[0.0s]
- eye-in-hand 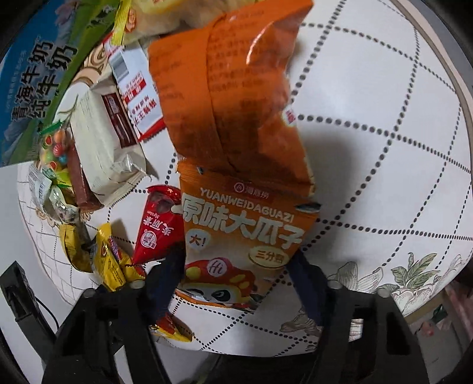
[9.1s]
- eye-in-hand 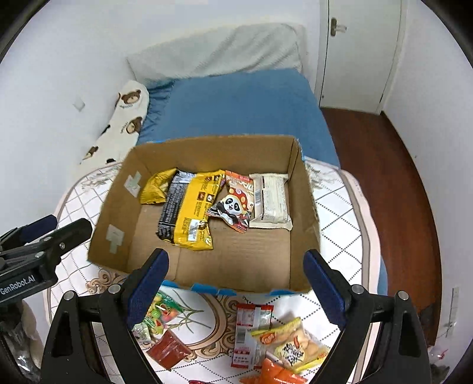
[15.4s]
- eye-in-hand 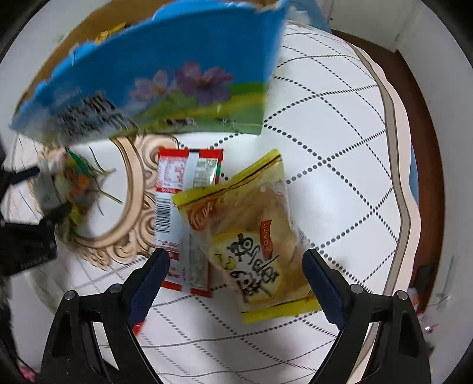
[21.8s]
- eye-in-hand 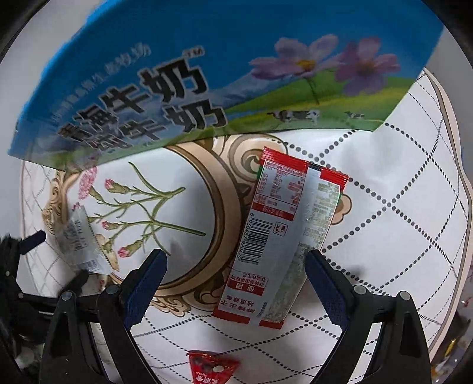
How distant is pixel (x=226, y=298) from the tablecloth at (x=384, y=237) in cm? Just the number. 13.0
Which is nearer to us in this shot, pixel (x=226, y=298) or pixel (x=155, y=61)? pixel (x=155, y=61)
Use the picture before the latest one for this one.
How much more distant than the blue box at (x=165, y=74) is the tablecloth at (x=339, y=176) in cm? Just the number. 6.2
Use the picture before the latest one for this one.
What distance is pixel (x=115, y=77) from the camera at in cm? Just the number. 7.2
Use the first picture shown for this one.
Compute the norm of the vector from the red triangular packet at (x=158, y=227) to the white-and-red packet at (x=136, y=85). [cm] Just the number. 9.9
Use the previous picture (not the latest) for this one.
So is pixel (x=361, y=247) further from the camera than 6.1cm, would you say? yes
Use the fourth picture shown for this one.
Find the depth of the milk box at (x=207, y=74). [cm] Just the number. 6.1
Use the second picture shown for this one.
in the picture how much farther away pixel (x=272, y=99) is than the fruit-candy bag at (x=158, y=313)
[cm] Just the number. 76.6
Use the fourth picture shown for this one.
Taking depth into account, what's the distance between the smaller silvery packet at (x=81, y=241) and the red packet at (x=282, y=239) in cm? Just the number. 21.3
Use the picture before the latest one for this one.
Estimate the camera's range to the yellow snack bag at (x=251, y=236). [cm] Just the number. 12.5
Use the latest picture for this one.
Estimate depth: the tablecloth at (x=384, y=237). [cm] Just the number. 9.8
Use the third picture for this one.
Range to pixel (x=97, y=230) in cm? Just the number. 17.7
